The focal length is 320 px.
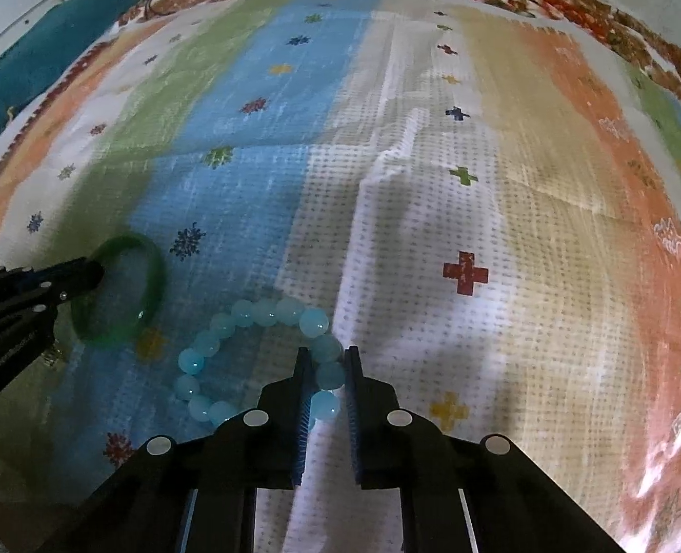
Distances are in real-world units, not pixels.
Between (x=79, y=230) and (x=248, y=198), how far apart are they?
140 millimetres

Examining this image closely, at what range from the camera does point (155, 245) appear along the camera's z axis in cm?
15.7

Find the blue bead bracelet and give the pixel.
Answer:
(241, 316)

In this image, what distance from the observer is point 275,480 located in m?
0.06

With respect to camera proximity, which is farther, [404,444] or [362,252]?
[362,252]

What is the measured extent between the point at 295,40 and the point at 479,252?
10.55 inches

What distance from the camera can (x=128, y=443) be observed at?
110mm

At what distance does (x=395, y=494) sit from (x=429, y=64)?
28.6cm

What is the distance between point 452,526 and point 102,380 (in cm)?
16.7

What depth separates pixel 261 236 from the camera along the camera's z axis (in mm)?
150

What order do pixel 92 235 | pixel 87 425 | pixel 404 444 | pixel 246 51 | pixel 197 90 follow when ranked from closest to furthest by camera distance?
pixel 404 444, pixel 87 425, pixel 92 235, pixel 197 90, pixel 246 51

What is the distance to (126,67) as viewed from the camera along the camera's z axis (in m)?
0.27

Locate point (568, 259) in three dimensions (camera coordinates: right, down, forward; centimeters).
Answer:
(11.7, -1.0, 13.1)

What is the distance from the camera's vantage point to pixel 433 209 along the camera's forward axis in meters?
0.14

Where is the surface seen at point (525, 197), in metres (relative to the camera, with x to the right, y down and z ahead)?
(0.101, -0.043, 0.147)

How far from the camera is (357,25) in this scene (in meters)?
0.25

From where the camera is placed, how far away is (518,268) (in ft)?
0.43

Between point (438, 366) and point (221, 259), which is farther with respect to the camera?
point (221, 259)
